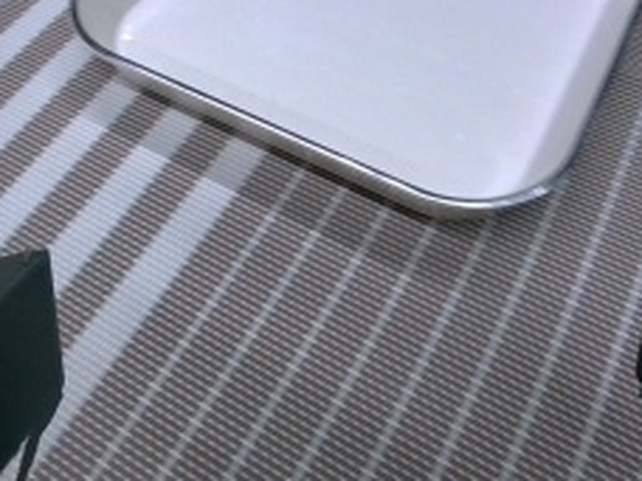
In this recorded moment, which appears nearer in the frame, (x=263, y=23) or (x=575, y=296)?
(x=575, y=296)

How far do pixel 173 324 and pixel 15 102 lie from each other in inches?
3.57

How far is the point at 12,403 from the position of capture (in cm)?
7.3

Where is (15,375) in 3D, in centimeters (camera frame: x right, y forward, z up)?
(-3.7, 7.3, -1.6)

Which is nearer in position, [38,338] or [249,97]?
[38,338]

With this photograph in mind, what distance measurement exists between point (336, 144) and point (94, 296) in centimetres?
7.6

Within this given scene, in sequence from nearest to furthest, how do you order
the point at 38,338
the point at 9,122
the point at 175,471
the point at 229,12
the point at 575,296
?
the point at 38,338 → the point at 175,471 → the point at 575,296 → the point at 9,122 → the point at 229,12

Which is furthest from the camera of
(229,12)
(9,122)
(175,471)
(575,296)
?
(229,12)

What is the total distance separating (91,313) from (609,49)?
0.166m

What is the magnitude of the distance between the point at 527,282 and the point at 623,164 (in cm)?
4.8

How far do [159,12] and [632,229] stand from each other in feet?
0.511

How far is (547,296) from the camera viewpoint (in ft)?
0.497

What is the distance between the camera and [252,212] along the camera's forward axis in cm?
16.2

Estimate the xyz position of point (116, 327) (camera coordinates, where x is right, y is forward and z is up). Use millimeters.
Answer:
(-49, 146, -21)

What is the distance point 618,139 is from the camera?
0.573 ft

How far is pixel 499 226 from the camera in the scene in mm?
161

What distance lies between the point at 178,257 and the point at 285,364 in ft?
0.129

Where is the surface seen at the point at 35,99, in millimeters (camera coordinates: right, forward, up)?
(-87, 181, 43)

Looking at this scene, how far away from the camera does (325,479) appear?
13.1 centimetres

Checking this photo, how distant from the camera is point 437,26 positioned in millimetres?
194

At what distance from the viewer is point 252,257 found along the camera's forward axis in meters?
0.156

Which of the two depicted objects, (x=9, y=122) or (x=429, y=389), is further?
(x=9, y=122)

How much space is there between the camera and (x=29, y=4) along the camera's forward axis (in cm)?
20.1
